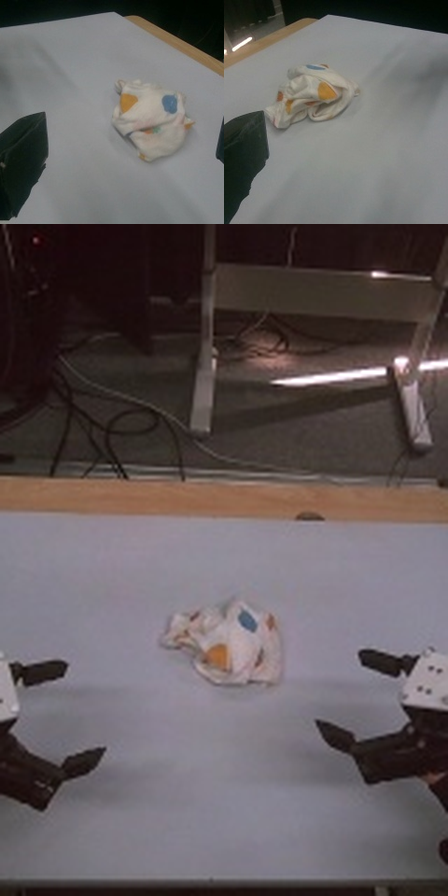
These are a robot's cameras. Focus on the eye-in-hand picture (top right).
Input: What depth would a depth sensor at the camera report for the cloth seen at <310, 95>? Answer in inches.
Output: The camera is separated from the cloth seen at <310, 95> by 11 inches.
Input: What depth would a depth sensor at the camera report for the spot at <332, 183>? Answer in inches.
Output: The camera is separated from the spot at <332, 183> by 9 inches.
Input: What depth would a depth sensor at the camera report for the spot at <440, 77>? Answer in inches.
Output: The camera is separated from the spot at <440, 77> by 15 inches.
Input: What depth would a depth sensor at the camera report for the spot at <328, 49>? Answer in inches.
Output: The camera is separated from the spot at <328, 49> by 19 inches.
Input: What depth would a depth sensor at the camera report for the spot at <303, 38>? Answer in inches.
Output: The camera is separated from the spot at <303, 38> by 21 inches.
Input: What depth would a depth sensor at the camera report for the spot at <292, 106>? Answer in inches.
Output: The camera is separated from the spot at <292, 106> by 11 inches.
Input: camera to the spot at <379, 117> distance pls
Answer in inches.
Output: The camera is separated from the spot at <379, 117> by 12 inches.
